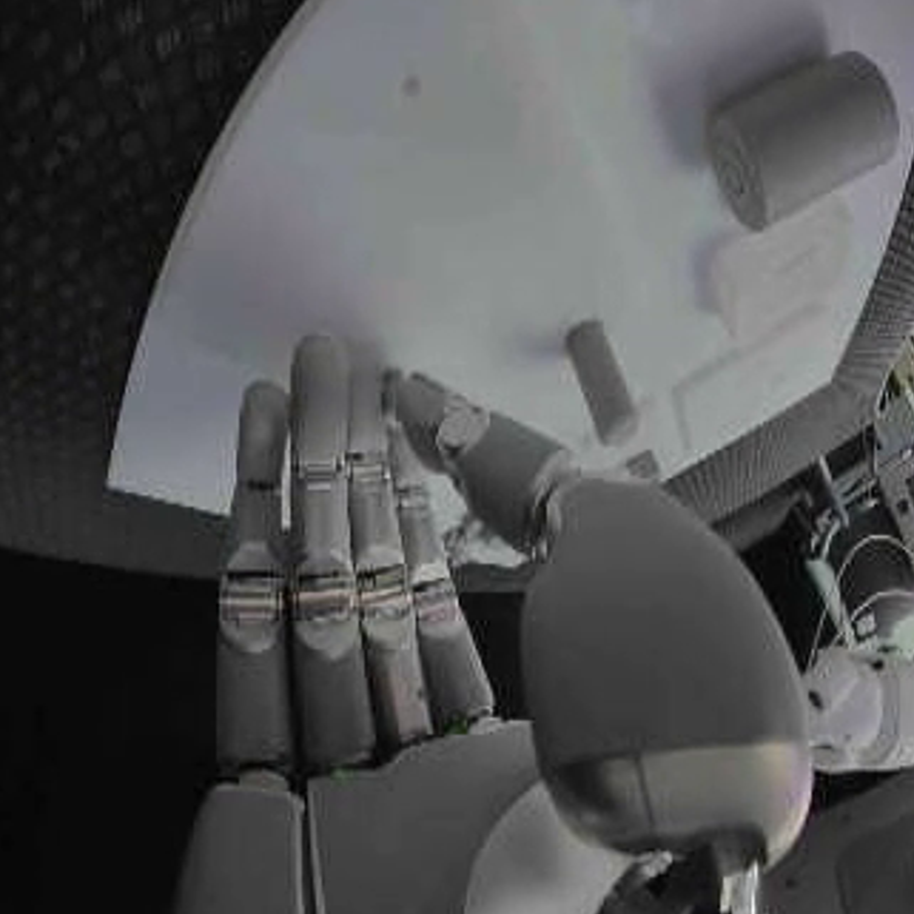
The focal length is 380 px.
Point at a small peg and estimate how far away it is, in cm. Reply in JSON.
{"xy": [602, 374], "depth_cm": 13.0}
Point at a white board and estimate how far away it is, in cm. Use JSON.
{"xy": [468, 152], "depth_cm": 7.8}
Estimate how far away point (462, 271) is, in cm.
10.8
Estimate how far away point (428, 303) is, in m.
0.113
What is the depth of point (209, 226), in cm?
6.7
